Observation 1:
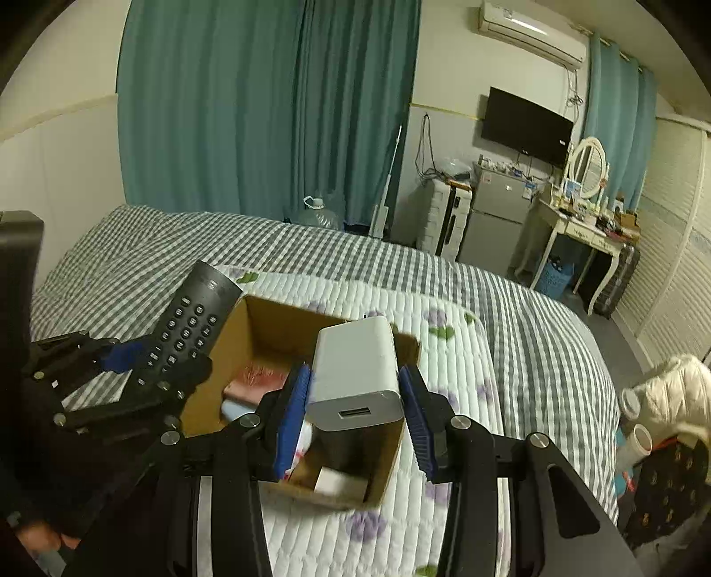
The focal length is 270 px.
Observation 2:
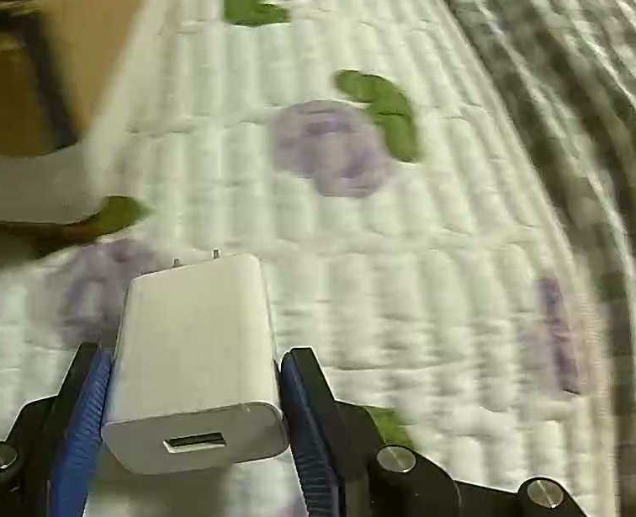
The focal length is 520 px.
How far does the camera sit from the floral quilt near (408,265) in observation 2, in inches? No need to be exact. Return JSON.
{"estimate_in": 7}
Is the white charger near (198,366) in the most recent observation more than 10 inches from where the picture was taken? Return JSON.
{"estimate": false}
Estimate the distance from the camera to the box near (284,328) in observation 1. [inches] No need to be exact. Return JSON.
{"estimate_in": 14}
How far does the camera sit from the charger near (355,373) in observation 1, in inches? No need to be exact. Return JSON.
{"estimate_in": 4}
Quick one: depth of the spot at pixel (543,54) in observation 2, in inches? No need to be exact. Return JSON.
{"estimate_in": 9}
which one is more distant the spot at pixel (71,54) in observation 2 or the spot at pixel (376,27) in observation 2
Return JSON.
{"estimate": "spot at pixel (376,27) in observation 2"}
